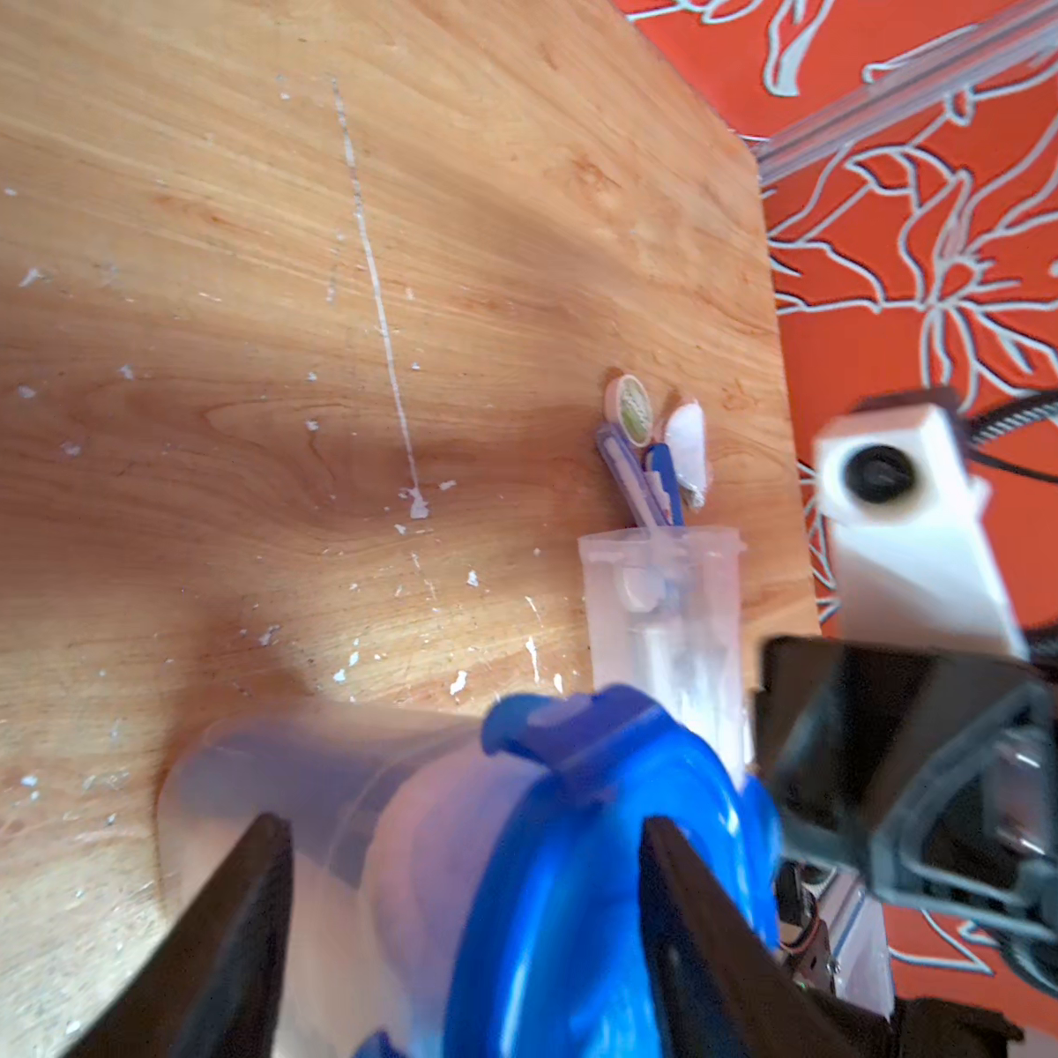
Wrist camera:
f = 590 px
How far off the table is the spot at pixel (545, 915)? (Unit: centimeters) around 14.0 centimeters
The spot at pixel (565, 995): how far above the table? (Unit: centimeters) around 13.9 centimeters
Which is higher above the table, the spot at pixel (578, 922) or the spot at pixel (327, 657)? the spot at pixel (578, 922)
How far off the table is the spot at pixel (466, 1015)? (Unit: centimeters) around 13.5 centimeters
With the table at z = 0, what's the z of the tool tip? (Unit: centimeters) around 12.4 centimeters
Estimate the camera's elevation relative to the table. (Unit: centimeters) around 19.7 centimeters
